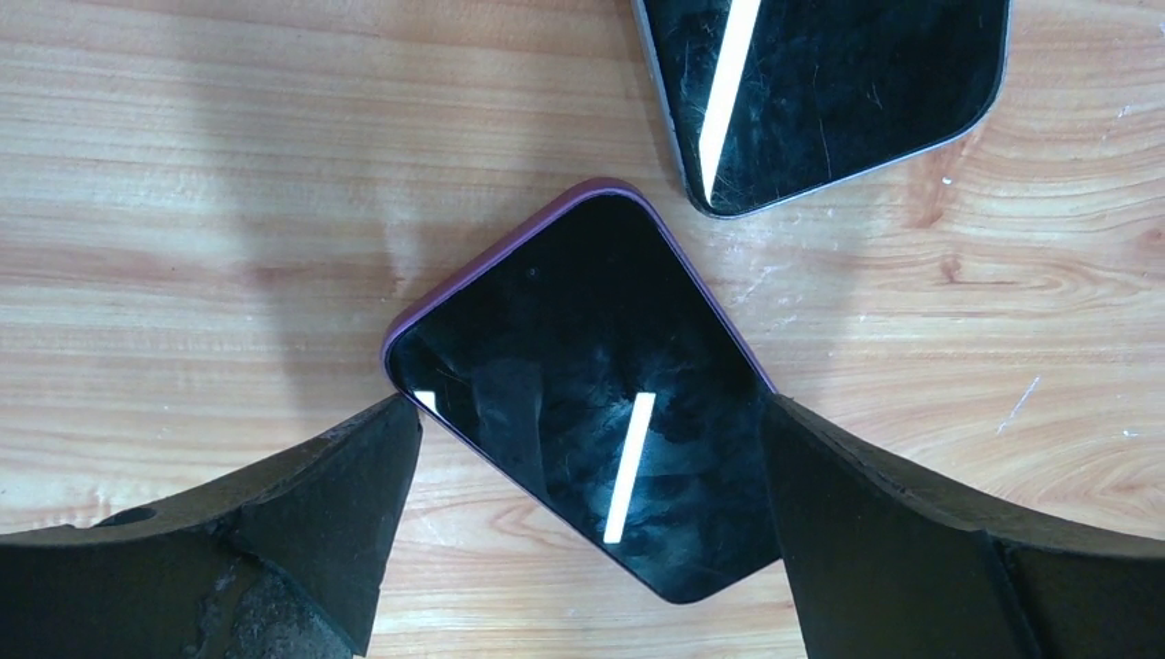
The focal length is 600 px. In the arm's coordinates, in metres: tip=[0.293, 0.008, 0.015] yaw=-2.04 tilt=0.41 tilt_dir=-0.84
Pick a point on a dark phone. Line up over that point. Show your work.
Dark phone: at (572, 356)
Spot straight below the gripper: (586, 402)
Error right in the picture ~ -0.004 m
Error up in the picture ~ 0.014 m
Picture right, in the arm's axes = (cos(yaw), sin(yaw)) = (cos(-2.04), sin(-2.04)) = (-0.452, -0.892)
Picture up, in the arm's axes = (-sin(yaw), cos(yaw)) = (0.892, -0.452)
Move = error right * picture right + error up * picture up = -0.004 * (-0.452, -0.892) + 0.014 * (0.892, -0.452) = (0.014, -0.003) m
Goal = tip + move = (0.293, 0.008) + (0.014, -0.003) = (0.307, 0.005) m
Distance to move = sqrt(0.014**2 + (-0.003)**2) = 0.014 m
Lined up before moving (within 0.02 m)? 0.014 < 0.02, so yes
